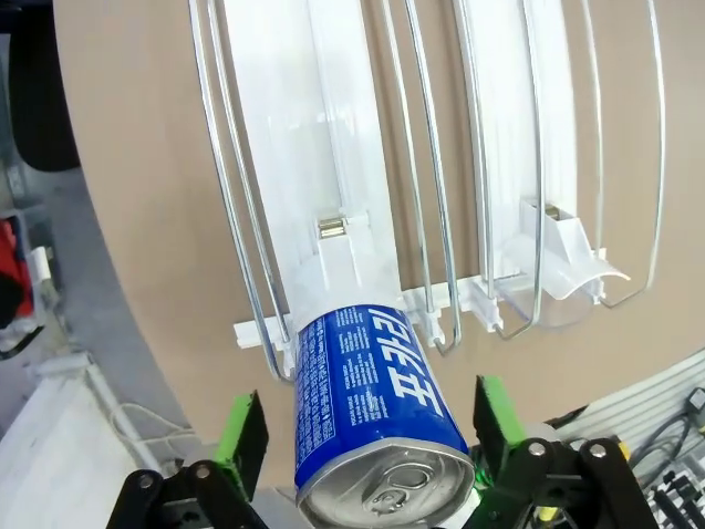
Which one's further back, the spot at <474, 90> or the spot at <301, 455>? the spot at <474, 90>
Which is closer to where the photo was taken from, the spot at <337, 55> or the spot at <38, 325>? the spot at <337, 55>
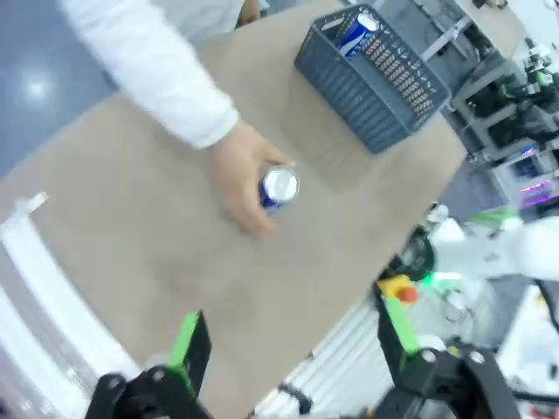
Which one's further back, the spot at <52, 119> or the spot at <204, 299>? the spot at <52, 119>
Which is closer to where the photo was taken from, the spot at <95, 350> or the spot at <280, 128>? the spot at <95, 350>
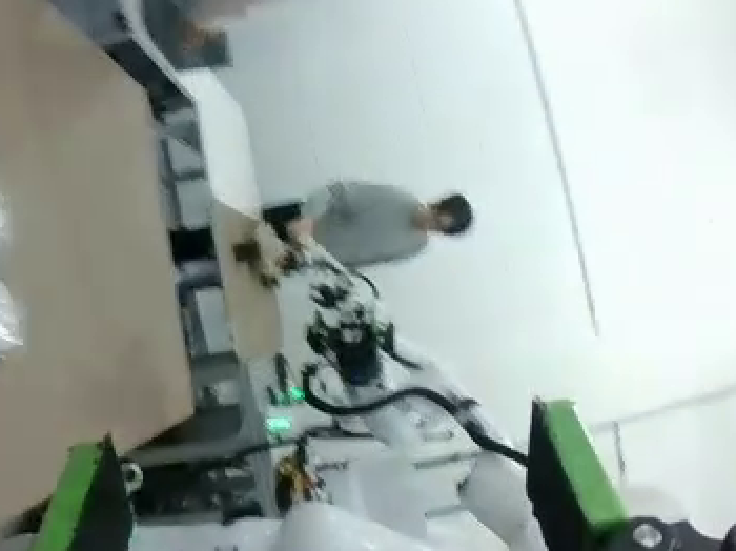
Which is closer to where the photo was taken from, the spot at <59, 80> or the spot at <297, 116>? the spot at <59, 80>
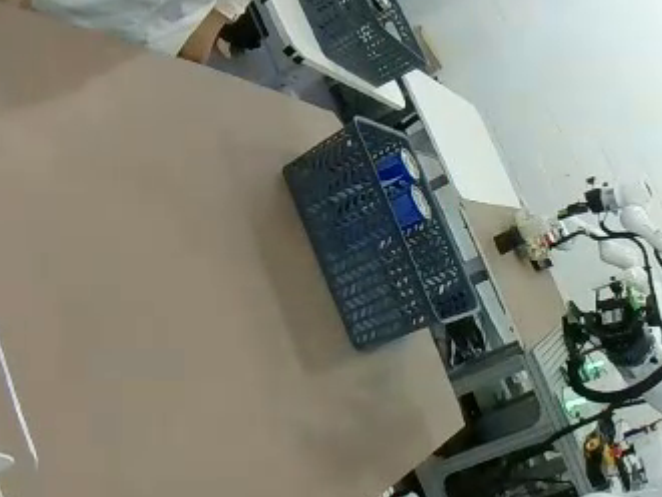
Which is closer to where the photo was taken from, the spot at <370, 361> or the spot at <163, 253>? the spot at <163, 253>
